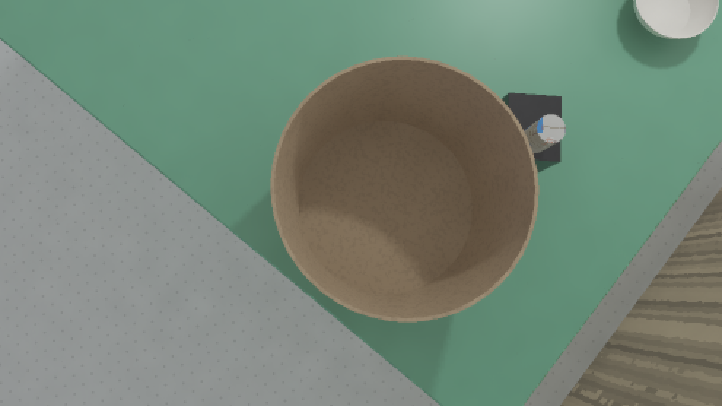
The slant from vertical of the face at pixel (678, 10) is 90 deg.
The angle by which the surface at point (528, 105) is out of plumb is 90 deg.
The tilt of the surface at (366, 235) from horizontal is 0 deg.
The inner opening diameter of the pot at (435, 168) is 225 millimeters.
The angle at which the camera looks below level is 81 deg.
